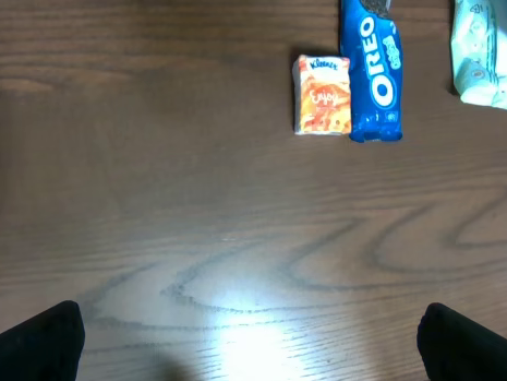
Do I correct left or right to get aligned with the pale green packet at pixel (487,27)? Right
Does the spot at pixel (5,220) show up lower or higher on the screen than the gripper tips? Higher
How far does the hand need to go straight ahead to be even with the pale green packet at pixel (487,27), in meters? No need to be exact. 0.35 meters
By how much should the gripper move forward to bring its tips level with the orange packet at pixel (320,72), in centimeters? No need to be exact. 28 centimeters
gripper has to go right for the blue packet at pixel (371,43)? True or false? True
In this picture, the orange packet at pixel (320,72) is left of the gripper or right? Right
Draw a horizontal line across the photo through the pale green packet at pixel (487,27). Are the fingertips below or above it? Below
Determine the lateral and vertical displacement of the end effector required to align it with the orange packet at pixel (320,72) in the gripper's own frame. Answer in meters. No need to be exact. Right: 0.07 meters, then up: 0.03 meters
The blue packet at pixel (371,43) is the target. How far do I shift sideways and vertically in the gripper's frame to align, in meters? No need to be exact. Right: 0.12 meters, then up: 0.06 meters
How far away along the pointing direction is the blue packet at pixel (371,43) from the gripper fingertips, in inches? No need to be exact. 12 inches
